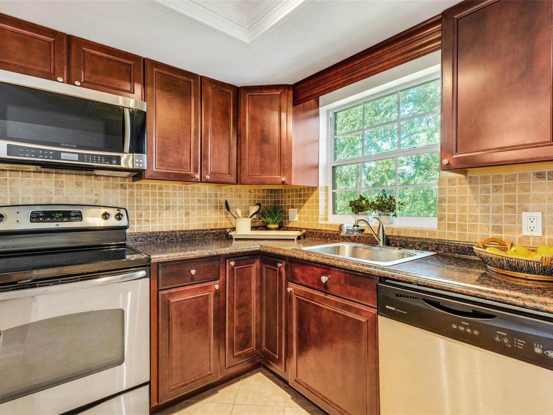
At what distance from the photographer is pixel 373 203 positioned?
200 centimetres

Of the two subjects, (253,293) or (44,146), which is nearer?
(44,146)

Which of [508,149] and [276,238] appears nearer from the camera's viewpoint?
[508,149]

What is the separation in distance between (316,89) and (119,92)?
1360 millimetres

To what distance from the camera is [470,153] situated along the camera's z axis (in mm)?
1355

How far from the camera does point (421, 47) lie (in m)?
1.60

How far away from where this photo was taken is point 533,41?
3.87 ft

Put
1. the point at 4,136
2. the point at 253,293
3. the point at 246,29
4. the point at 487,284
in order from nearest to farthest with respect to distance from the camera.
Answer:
the point at 487,284 → the point at 4,136 → the point at 246,29 → the point at 253,293

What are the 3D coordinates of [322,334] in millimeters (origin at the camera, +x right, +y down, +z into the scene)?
(257, 709, 1594)

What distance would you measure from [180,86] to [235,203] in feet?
3.54

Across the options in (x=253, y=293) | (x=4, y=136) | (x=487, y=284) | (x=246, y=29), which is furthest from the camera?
(x=253, y=293)

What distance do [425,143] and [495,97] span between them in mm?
648

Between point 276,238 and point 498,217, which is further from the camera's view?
point 276,238

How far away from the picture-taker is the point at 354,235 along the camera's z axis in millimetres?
2073

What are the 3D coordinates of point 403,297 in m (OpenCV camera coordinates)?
(0.55, 0.39, 1.24)

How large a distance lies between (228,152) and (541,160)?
6.10ft

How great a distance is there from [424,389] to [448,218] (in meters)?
0.94

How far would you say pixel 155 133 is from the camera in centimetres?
192

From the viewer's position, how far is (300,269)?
1.74m

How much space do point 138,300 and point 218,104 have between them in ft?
5.00

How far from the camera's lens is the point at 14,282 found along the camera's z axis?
1.20 m

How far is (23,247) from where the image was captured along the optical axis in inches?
61.8

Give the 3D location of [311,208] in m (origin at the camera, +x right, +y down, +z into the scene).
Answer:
(0.31, 0.01, 2.55)
